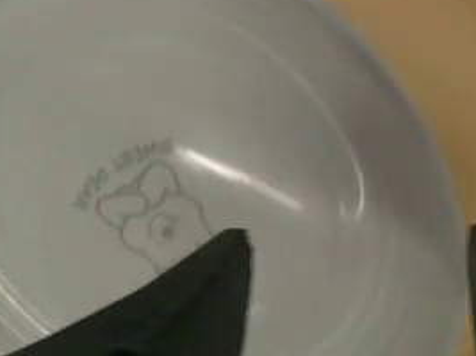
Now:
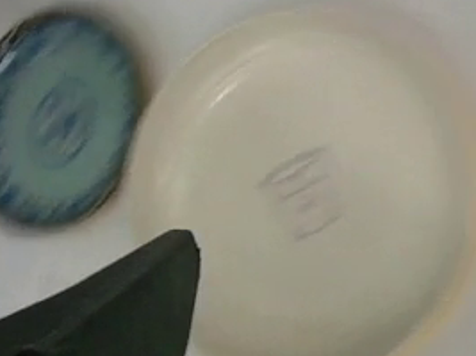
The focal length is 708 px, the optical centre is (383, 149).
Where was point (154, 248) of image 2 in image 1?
on the gripper
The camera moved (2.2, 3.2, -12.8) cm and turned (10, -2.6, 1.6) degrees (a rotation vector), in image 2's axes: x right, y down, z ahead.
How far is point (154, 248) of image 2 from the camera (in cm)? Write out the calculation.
Match in image 1: it moves with the camera, so can't triangulate
Estimated depth: about 12.8 cm
